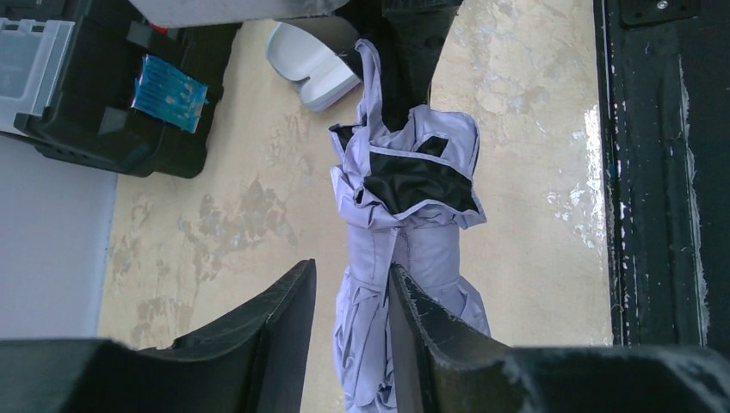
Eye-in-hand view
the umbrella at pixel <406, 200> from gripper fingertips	35 mm
